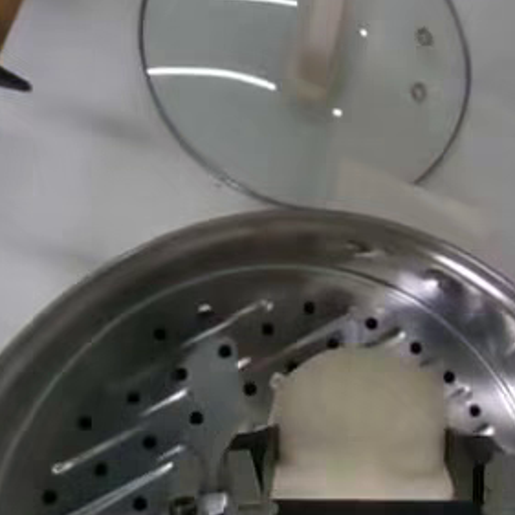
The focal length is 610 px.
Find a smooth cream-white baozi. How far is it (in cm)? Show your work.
Position in the image: (358, 429)
Endpoints: (277, 423), (446, 423)
Span in the image = 446 - 277 = 169 px
True span ≈ 6.4 cm
Distance = focal length × true span / span in the image = 610 × 6.4 / 169 = 23.1 cm
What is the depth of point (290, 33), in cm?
52.4
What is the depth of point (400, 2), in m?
0.553
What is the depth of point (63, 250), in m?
0.451
